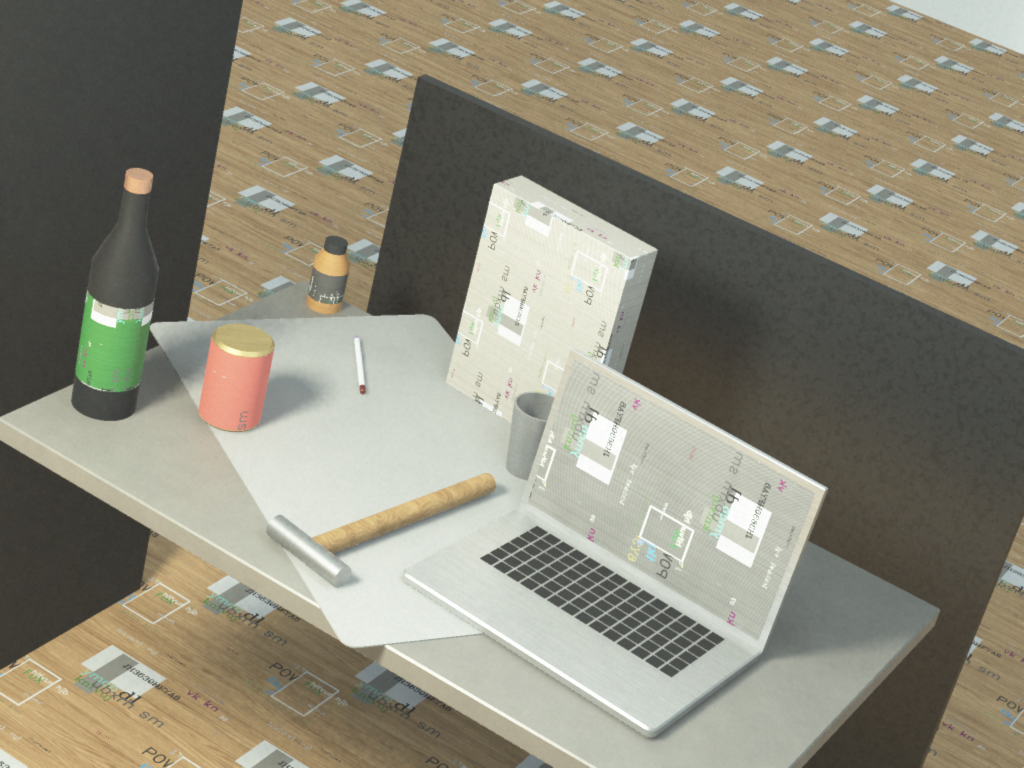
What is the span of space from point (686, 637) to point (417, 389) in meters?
0.552

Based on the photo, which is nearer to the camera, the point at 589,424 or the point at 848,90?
the point at 589,424

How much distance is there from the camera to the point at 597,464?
2.487 meters

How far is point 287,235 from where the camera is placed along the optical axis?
4.491 meters

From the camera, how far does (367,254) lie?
449.8 centimetres

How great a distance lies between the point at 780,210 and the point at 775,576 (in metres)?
2.898

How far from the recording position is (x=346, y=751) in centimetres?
311.5

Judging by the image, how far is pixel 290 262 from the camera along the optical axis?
4390mm

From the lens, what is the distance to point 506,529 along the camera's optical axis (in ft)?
8.233

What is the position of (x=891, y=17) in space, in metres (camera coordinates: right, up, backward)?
(1.163, 1.123, -6.711)

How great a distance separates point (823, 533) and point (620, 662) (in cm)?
63.8

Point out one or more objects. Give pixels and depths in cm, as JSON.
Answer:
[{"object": "laptop", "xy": [633, 552], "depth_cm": 248.3}, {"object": "bottle", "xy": [329, 277], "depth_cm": 286.4}]

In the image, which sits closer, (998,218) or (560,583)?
(560,583)

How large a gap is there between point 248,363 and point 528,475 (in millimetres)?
365

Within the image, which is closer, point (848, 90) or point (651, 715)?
point (651, 715)

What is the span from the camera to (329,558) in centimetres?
235.4

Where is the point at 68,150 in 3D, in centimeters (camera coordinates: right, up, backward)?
(-54.8, 28.8, -270.3)

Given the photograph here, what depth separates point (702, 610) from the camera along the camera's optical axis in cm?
244.6
